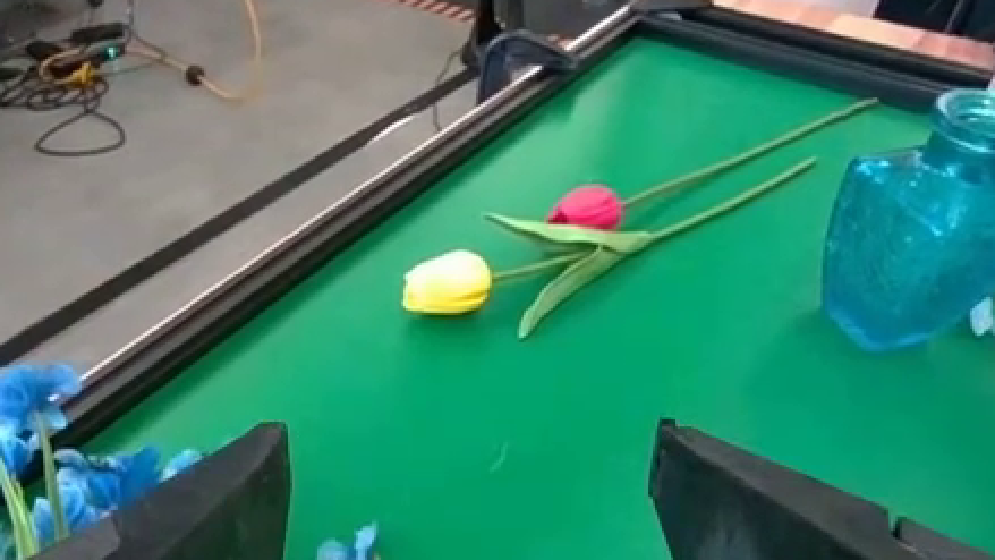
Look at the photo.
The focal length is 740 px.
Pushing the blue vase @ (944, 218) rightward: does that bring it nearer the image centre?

No

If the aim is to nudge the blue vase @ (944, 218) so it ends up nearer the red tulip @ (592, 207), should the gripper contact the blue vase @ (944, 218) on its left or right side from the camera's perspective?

Right

